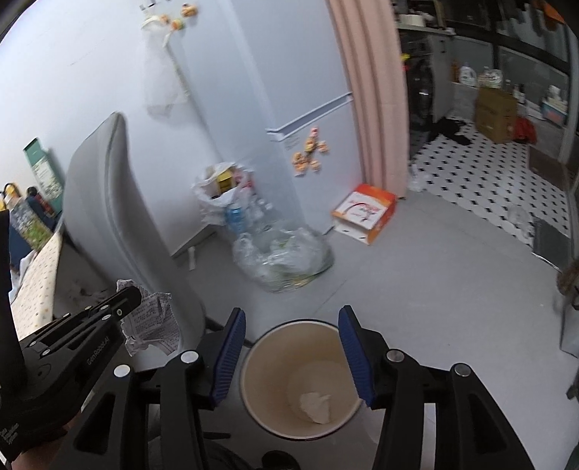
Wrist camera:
Input: How far does pixel (x=220, y=357) lie from the point of view of this shot? Measure in centimetres. Roughly is fine.
Output: 8 cm
Input: Out of pixel (x=466, y=104) and pixel (x=257, y=273), which is closer in?
Output: pixel (x=257, y=273)
Input: For my depth test, please say which of pixel (x=404, y=346) and pixel (x=132, y=158) is the farther object.
Output: pixel (x=132, y=158)
Input: Can you tell how far pixel (x=337, y=388) is from the camera? Measure in centimetres. Roughly is fine.
Output: 52 cm
Input: I need to know if pixel (x=281, y=124) is closer than 40 cm to the camera.
Output: nope
Input: What's the 3D distance pixel (x=337, y=388) to pixel (x=220, y=357)? Measure in centimetres. Roughly is fine.
Output: 58 cm
